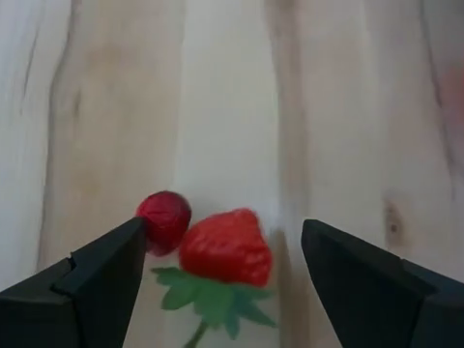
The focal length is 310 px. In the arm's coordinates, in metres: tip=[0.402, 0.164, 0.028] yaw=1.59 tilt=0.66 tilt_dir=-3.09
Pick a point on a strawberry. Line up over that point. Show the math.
Strawberry: pixel (225, 246)
Spot straight below the gripper: (225, 231)
Error right in the image ≈ -0.001 m
Error up in the image ≈ -0.006 m
Image right, in the arm's axes = (cos(yaw), sin(yaw)) = (cos(1.59), sin(1.59)) = (-0.019, 1.000)
Image up, in the arm's axes = (-sin(yaw), cos(yaw)) = (-1.000, -0.019)
Move = error right * image right + error up * image up = -0.001 * (-0.019, 1.000) + (-0.006) * (-1.000, -0.019) = (0.006, -0.001) m
Target = tip + move = (0.402, 0.164) + (0.006, -0.001) = (0.408, 0.163) m
Distance to move = sqrt(0.006^2 + (-0.001)^2) = 0.006 m
Already lined up (within 0.02 m)? 0.006 < 0.02, so yes
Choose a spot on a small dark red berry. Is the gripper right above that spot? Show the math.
Small dark red berry: pixel (163, 220)
Spot straight below the gripper: (225, 231)
Error right in the image ≈ -0.022 m
Error up in the image ≈ 0.003 m
Image right, in the arm's axes = (cos(yaw), sin(yaw)) = (cos(1.59), sin(1.59)) = (-0.019, 1.000)
Image up, in the arm's axes = (-sin(yaw), cos(yaw)) = (-1.000, -0.019)
Move = error right * image right + error up * image up = -0.022 * (-0.019, 1.000) + 0.003 * (-1.000, -0.019) = (-0.003, -0.022) m
Target = tip + move = (0.402, 0.164) + (-0.003, -0.022) = (0.399, 0.142) m
Distance to move = sqrt((-0.003)^2 + (-0.022)^2) = 0.022 m
Lined up (within 0.02 m)? 0.022 >= 0.02, so no
